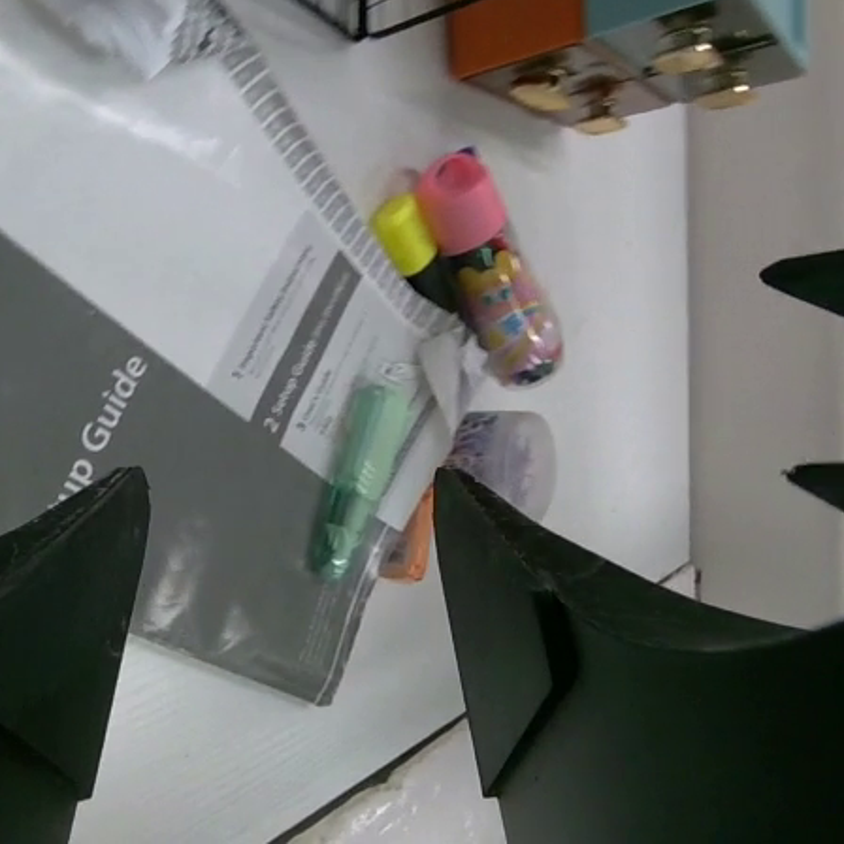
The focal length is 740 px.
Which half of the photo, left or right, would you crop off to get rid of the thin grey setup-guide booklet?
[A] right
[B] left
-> B
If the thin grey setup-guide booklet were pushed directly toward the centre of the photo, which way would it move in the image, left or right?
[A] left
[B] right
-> B
